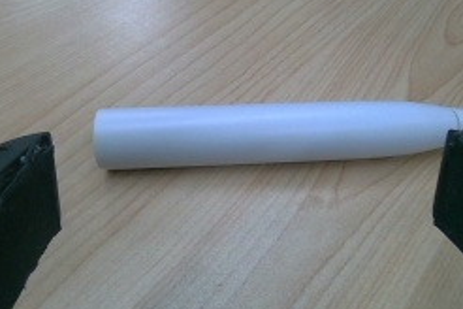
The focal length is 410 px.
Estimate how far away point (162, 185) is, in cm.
17.5
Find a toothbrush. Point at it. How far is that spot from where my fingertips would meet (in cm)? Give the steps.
Where the fingertips would meet: pixel (238, 151), depth ≈ 11.4 cm
Toothbrush: pixel (266, 132), depth ≈ 16.8 cm
Forward = object depth - fingertip depth = 16.8 - 11.4 = 5.4 cm
Right of the fingertips ≈ 1.6 cm
Down from the fingertips ≈ -0.4 cm
Straight-line distance = √(forward² + right² + down²) = √(5.4² + 1.6² + (-0.4)²) = 5.6 cm
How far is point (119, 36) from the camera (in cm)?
24.3
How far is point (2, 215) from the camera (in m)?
0.070
